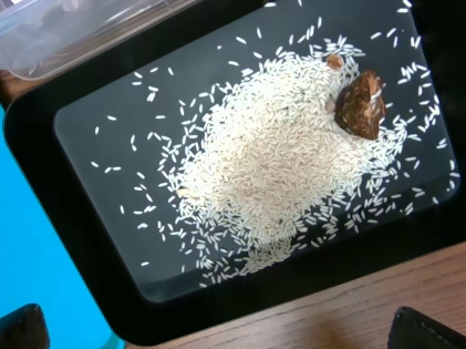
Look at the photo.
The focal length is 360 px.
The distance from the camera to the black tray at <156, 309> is 282 mm.
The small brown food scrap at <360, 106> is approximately 29 mm in width.
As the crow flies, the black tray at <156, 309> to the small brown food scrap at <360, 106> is 206 mm.
